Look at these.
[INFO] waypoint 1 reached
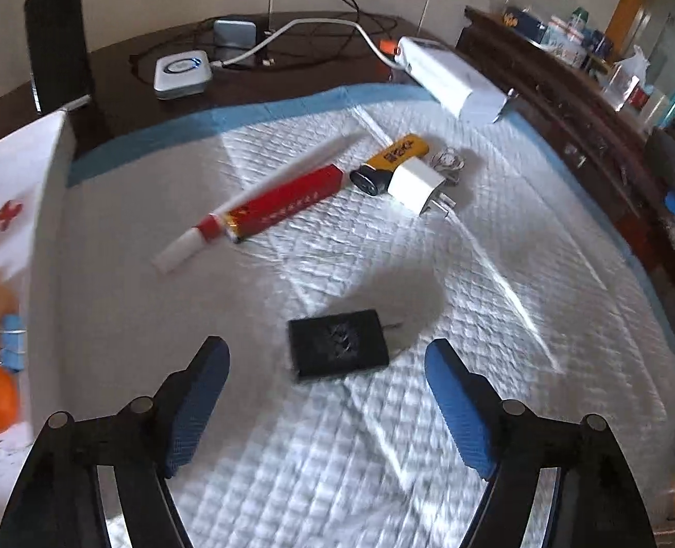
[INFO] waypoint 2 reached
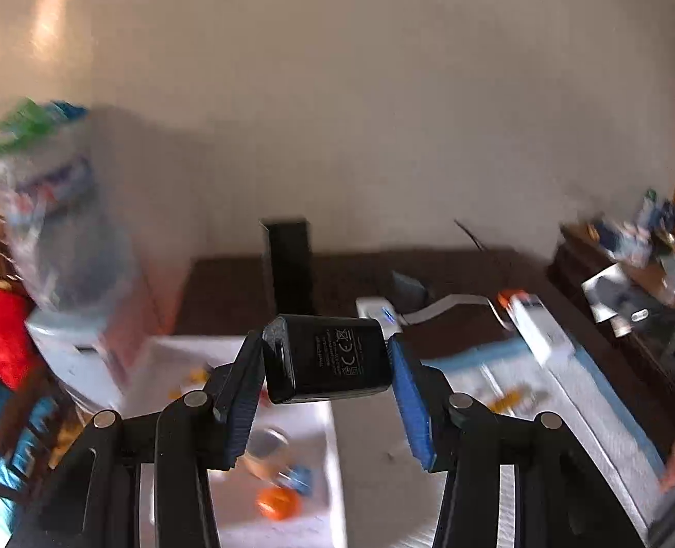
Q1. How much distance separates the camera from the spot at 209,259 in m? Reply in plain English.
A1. About 0.677 metres from the camera.

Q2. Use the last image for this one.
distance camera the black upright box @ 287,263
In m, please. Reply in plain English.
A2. It's 0.495 metres away.

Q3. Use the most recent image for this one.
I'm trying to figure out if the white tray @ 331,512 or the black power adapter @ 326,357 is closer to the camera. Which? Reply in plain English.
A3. It looks like the black power adapter is nearer.

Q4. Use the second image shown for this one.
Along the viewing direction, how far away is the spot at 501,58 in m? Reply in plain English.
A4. Approximately 0.563 metres.

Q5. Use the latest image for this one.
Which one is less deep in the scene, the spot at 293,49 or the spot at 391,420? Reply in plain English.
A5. The spot at 391,420, I think.

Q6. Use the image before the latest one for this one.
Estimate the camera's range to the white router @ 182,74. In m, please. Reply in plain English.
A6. Depth: 0.242 metres.

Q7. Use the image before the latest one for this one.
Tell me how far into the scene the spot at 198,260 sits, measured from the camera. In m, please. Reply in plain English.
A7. The spot at 198,260 sits about 0.164 metres away.

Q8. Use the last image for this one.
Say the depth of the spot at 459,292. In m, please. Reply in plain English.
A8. Somewhere near 0.623 metres.

